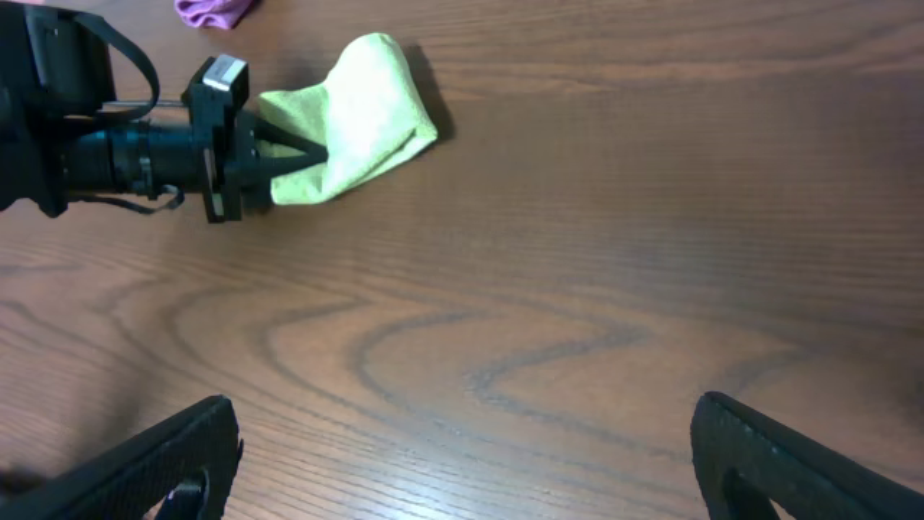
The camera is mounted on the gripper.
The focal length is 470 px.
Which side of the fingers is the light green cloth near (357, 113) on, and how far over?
Left by 8.3 centimeters.
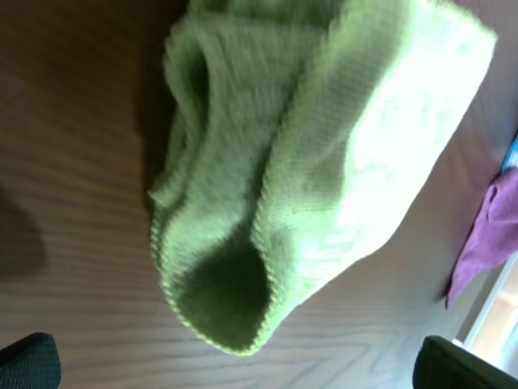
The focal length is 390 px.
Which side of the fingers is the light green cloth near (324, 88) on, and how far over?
Right by 2.1 centimeters.
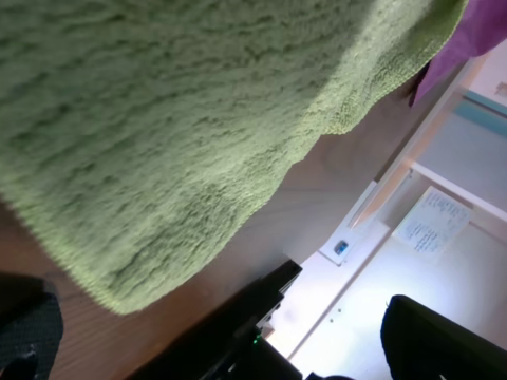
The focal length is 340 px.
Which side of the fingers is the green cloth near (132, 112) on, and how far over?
Left by 1.7 centimeters.
